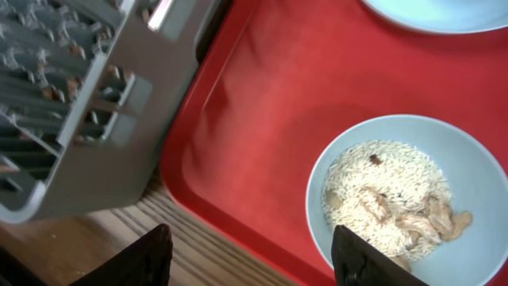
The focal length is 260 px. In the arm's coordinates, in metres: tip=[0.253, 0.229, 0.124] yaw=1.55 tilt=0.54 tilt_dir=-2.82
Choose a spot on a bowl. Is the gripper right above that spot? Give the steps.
Bowl: pixel (464, 262)
Going straight down, the gripper lands at: (282, 193)
Error right in the picture ≈ 0.128 m
Error up in the picture ≈ -0.041 m
Picture right, in the arm's axes = (cos(yaw), sin(yaw)) = (cos(1.55), sin(1.55)) = (0.021, 1.000)
Picture up, in the arm's axes = (-sin(yaw), cos(yaw)) = (-1.000, 0.021)
Move = error right × picture right + error up × picture up = 0.128 × (0.021, 1.000) + (-0.041) × (-1.000, 0.021) = (0.044, 0.127) m
New position = tip + move = (0.253, 0.229) + (0.044, 0.127) = (0.297, 0.356) m
Length of the move = √(0.044² + 0.127²) = 0.134 m
Lined up (within 0.02 m)? 0.134 ≥ 0.02, so no
